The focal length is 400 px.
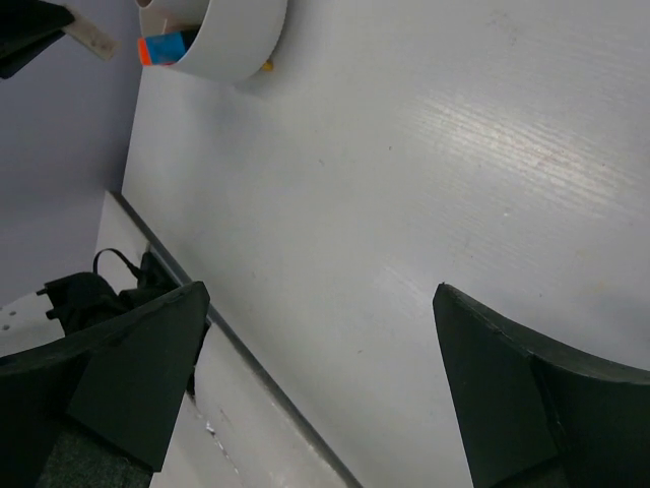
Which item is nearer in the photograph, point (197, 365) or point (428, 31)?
point (428, 31)

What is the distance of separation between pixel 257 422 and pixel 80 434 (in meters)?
0.416

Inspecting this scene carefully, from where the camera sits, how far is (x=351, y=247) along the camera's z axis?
358 mm

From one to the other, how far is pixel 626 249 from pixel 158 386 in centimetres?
24.5

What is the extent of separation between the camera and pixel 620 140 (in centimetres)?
22.3

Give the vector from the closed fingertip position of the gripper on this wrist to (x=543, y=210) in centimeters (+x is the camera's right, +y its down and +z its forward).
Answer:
(13.9, -3.8, 10.2)

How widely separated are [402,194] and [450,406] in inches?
6.57

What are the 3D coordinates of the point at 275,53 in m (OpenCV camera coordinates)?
(-0.061, -0.196, 0.414)

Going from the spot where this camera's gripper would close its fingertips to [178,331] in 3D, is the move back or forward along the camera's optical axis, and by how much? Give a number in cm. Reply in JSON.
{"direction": "back", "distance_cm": 2.5}

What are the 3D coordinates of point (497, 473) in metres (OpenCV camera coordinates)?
(0.038, 0.054, 0.092)

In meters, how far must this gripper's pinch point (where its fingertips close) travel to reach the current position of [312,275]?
0.245

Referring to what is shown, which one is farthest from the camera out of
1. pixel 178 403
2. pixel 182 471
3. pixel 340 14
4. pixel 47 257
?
pixel 47 257

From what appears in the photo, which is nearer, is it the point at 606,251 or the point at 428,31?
the point at 606,251

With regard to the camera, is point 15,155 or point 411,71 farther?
point 15,155

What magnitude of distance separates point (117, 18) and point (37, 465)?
2.362ft

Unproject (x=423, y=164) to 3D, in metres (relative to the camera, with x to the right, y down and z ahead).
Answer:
(0.069, -0.059, 0.307)

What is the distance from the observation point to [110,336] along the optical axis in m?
0.092

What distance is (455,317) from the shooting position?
4.88 inches

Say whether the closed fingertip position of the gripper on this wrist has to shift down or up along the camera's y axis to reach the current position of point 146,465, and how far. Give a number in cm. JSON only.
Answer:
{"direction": "down", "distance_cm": 4.0}

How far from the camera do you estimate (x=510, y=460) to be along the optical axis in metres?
0.085

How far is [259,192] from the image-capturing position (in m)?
0.443

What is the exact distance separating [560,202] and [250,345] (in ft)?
1.174

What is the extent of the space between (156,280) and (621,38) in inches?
23.33

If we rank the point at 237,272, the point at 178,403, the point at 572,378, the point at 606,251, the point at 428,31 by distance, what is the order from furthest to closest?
the point at 237,272 → the point at 428,31 → the point at 606,251 → the point at 178,403 → the point at 572,378

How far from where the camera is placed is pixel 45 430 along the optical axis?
0.068 meters

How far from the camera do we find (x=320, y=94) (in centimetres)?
37.5

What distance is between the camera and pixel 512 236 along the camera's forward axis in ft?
0.870
